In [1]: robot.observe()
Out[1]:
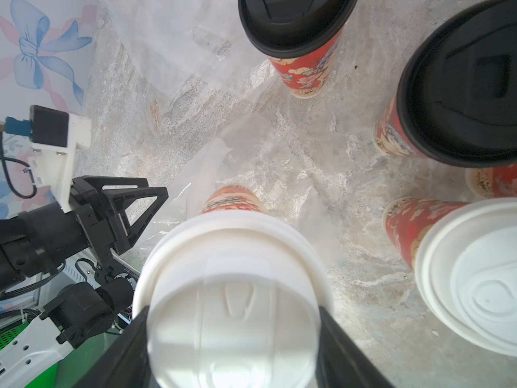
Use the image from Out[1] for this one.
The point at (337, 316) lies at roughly 34.5cm from the camera.
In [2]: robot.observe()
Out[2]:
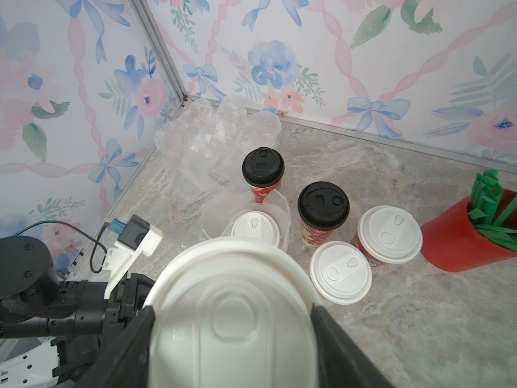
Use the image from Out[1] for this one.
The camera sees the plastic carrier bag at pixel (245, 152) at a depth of 36.5cm.
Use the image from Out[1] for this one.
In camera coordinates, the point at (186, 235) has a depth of 8.1cm.
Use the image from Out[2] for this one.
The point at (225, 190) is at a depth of 64.7cm.
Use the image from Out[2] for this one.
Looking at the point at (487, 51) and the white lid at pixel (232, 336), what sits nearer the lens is the white lid at pixel (232, 336).
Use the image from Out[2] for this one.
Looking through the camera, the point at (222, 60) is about 69.0cm away.
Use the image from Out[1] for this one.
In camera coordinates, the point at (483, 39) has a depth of 13.6cm.
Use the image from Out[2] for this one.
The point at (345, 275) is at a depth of 34.7cm.
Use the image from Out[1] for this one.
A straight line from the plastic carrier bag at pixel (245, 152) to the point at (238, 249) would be 30.0cm long.
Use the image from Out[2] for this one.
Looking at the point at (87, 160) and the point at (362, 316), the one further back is the point at (87, 160).
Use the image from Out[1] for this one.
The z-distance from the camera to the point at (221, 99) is 36.7cm.
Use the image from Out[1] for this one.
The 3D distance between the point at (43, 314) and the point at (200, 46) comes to 47.6cm.
